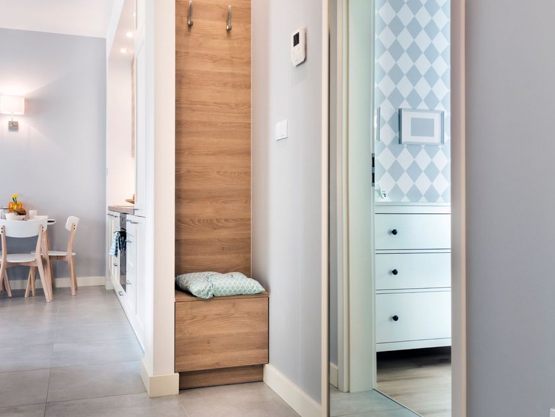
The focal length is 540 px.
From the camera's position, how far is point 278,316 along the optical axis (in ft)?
8.58

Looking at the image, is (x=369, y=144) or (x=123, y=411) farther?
(x=123, y=411)

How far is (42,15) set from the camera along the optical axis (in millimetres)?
5489

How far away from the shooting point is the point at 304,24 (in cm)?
230

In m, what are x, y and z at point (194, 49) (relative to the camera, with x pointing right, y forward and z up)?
(-0.45, 2.91, 0.86)

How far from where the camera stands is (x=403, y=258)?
1.59 meters

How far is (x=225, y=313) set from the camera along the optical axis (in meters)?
2.66

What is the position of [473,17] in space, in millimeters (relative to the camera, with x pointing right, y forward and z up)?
(488, 1339, 475)

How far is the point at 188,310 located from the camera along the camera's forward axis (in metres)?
2.62

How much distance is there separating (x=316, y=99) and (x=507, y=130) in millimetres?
1054

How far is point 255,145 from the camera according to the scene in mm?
2964

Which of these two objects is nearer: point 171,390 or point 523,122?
point 523,122

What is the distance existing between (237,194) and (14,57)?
4215mm

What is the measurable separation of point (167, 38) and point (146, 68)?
32 cm

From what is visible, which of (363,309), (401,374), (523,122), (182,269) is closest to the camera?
(523,122)

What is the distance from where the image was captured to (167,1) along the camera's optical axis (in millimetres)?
2598

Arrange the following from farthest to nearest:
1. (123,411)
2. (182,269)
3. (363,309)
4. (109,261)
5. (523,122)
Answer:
(109,261)
(182,269)
(123,411)
(363,309)
(523,122)

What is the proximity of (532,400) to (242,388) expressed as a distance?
171 cm

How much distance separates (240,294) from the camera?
2.68m

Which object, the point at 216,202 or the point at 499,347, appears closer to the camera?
the point at 499,347

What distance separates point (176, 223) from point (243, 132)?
2.06ft

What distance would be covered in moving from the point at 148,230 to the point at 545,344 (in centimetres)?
200

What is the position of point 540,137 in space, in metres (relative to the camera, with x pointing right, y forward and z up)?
(0.57, 1.16, 0.15)
